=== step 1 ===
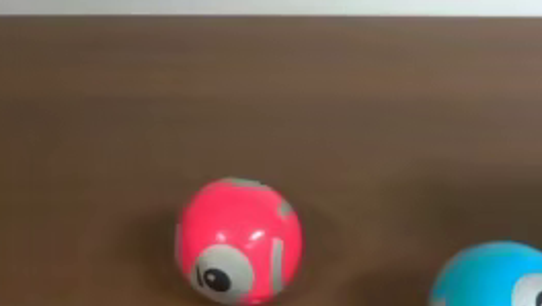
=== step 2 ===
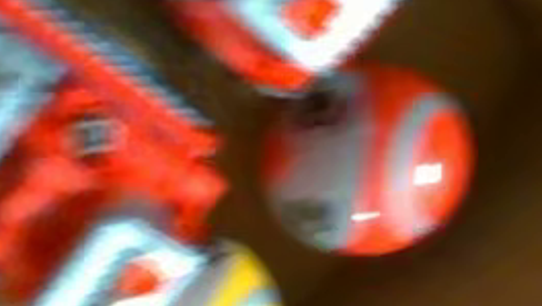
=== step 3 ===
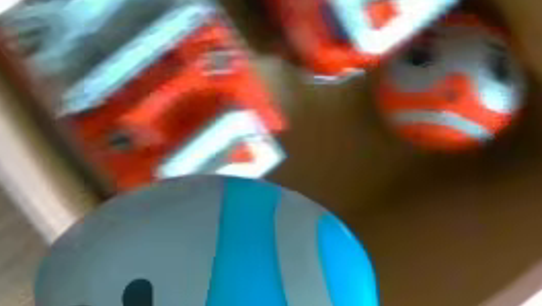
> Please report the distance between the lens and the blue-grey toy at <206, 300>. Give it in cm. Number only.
7.0
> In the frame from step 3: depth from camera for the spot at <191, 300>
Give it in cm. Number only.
7.0
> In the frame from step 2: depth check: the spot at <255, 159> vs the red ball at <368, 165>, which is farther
spot at <255, 159>
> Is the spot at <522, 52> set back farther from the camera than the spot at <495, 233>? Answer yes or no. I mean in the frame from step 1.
yes
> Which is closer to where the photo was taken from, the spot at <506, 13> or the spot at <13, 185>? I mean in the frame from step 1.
spot at <13, 185>
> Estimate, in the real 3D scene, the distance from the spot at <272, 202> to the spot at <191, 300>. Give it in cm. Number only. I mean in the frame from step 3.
1.7
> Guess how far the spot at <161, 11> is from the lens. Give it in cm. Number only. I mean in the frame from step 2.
20.0
